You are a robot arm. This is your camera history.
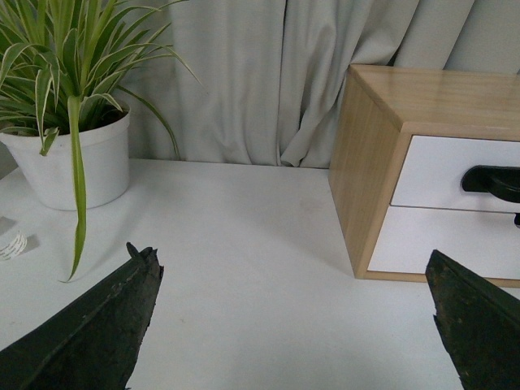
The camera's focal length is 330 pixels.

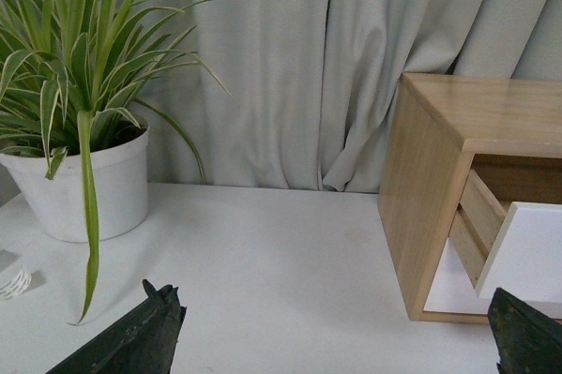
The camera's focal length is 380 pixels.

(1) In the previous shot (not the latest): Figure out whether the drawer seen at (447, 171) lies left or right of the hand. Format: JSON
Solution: {"estimate": "right"}
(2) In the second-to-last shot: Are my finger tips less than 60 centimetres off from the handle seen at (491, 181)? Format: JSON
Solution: {"estimate": true}
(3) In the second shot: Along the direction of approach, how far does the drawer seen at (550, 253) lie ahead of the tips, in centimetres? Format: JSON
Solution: {"estimate_cm": 12.7}
